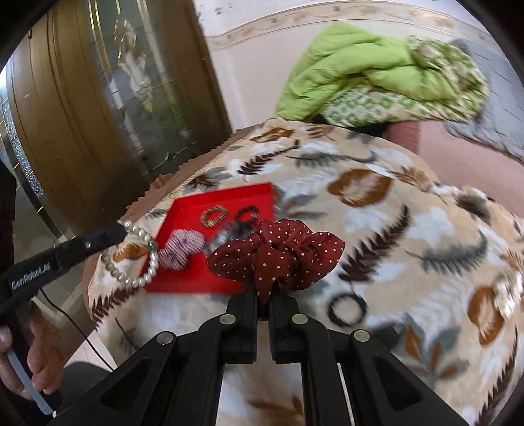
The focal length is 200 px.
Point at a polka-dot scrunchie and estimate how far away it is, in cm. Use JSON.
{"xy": [284, 252], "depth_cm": 11.5}
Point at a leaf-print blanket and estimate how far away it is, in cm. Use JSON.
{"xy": [428, 249], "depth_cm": 25.9}
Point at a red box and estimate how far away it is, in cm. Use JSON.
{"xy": [199, 202], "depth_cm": 45.6}
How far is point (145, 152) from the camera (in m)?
0.776
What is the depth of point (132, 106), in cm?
63.4
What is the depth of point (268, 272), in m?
0.105
